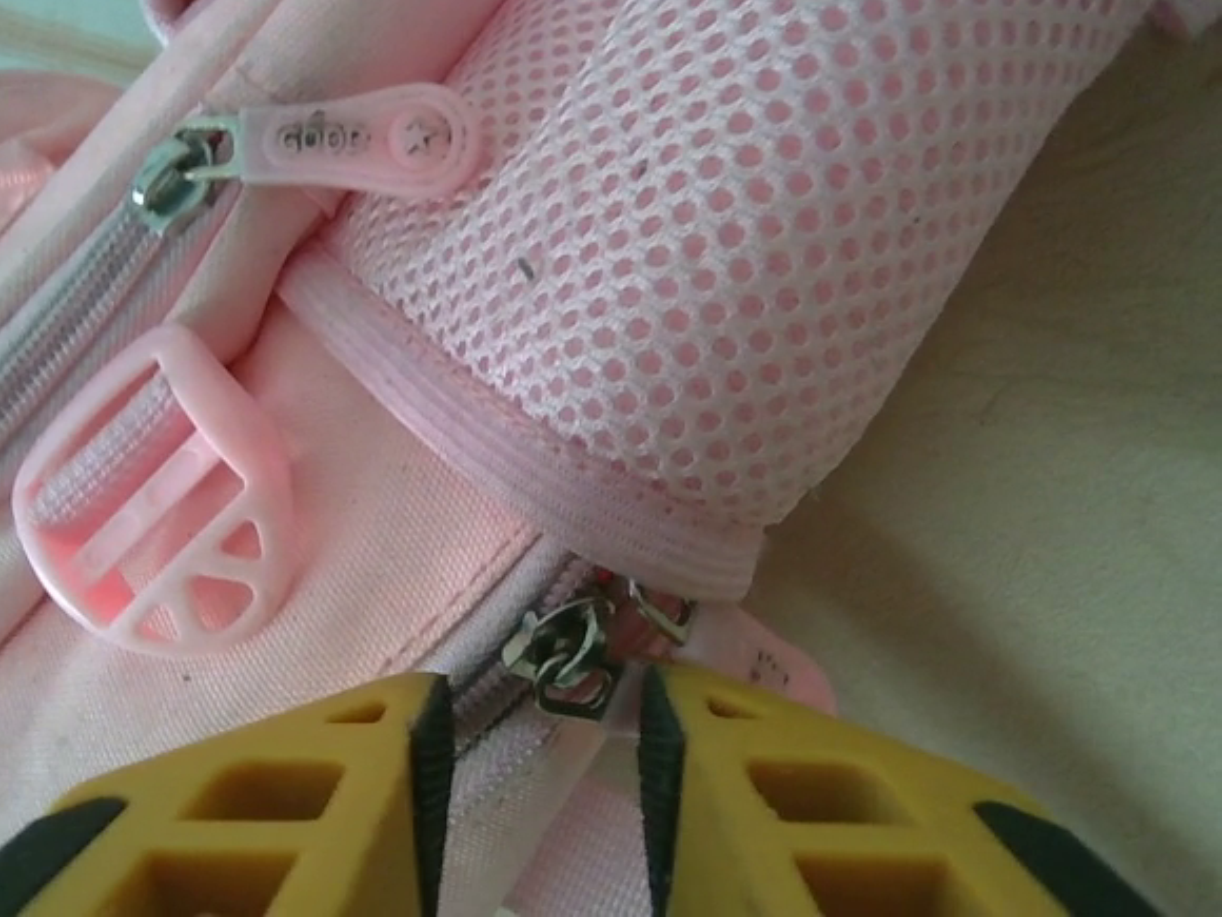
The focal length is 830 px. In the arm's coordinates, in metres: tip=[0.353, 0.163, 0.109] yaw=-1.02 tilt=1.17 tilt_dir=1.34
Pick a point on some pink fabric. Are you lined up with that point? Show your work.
Pink fabric: at (765, 116)
Spot straight below the gripper: (572, 721)
Offset right in the picture ≈ 0.031 m
Offset up in the picture ≈ 0.063 m
Picture right, in the arm's axes = (cos(yaw), sin(yaw)) = (cos(-1.02), sin(-1.02)) = (0.523, -0.852)
Picture up, in the arm's axes = (-sin(yaw), cos(yaw)) = (0.852, 0.523)
Move = offset right × picture right + offset up × picture up = 0.031 × (0.523, -0.852) + 0.063 × (0.852, 0.523) = (0.070, 0.007) m
Target = tip + move = (0.353, 0.163) + (0.070, 0.007) = (0.423, 0.170) m
Length of the move = √(0.070² + 0.007²) = 0.070 m
Lined up (within 0.02 m)? 0.070 ≥ 0.02, so no
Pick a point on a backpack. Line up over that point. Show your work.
Backpack: at (635, 300)
Spot straight below the gripper: (572, 721)
Offset right in the picture ≈ 0.017 m
Offset up in the picture ≈ 0.046 m
Picture right, in the arm's axes = (cos(yaw), sin(yaw)) = (cos(-1.02), sin(-1.02)) = (0.523, -0.852)
Picture up, in the arm's axes = (-sin(yaw), cos(yaw)) = (0.852, 0.523)
Move = offset right × picture right + offset up × picture up = 0.017 × (0.523, -0.852) + 0.046 × (0.852, 0.523) = (0.048, 0.010) m
Target = tip + move = (0.353, 0.163) + (0.048, 0.010) = (0.401, 0.173) m
Length of the move = √(0.048² + 0.010²) = 0.049 m
Lined up to begin with (within 0.02 m)? 0.049 ≥ 0.02, so no
